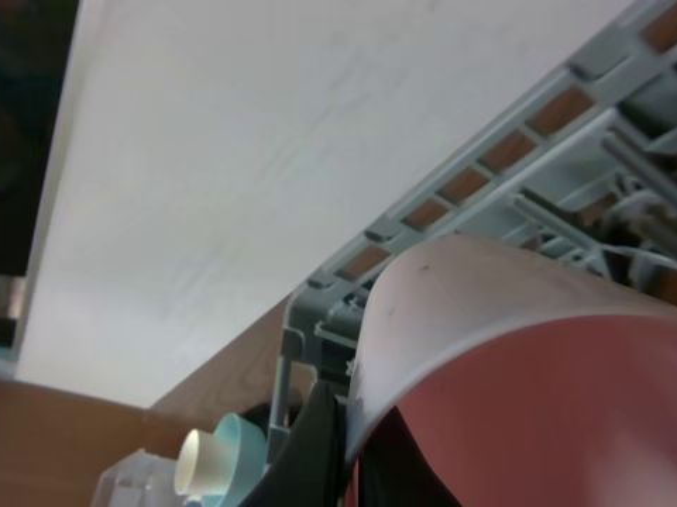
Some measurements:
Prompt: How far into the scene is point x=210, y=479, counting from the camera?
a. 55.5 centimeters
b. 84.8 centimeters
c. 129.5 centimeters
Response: a. 55.5 centimeters

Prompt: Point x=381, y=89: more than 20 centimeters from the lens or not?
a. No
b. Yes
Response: b. Yes

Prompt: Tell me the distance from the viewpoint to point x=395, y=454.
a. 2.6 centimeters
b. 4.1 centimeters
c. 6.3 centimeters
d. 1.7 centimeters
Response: c. 6.3 centimeters

